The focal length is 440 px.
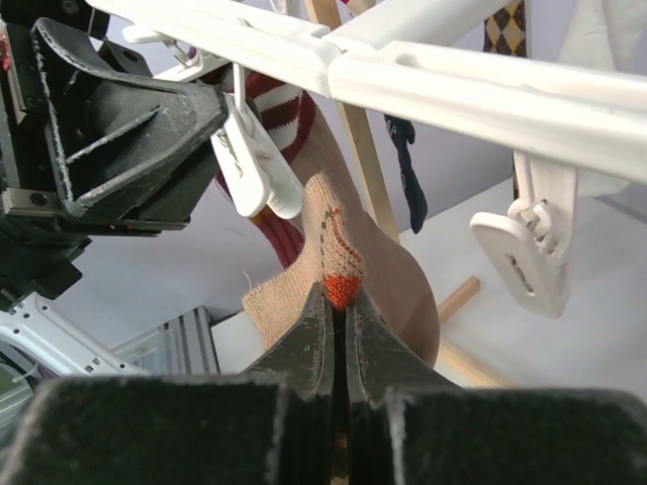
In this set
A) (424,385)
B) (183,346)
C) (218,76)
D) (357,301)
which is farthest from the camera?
(183,346)

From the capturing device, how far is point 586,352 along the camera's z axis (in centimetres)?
51.1

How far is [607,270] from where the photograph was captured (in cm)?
58.9

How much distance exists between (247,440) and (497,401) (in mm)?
18

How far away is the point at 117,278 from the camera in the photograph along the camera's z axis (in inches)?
29.38

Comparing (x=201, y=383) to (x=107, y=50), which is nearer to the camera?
(x=201, y=383)

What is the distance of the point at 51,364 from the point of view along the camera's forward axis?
18.44 inches

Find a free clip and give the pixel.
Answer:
(521, 258)

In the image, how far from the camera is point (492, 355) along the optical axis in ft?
1.797

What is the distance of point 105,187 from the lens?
6.55 inches

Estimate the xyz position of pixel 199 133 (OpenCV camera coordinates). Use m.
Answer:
(-0.042, -0.036, 0.148)

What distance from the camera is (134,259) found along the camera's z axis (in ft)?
2.439

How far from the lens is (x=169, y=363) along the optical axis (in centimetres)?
71.3

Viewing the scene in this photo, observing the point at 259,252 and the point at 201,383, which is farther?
the point at 259,252

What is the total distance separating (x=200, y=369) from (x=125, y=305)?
0.647ft

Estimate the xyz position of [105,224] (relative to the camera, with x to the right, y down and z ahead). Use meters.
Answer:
(-0.100, -0.008, 0.204)

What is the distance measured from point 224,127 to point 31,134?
0.300 feet

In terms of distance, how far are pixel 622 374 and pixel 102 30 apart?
580mm
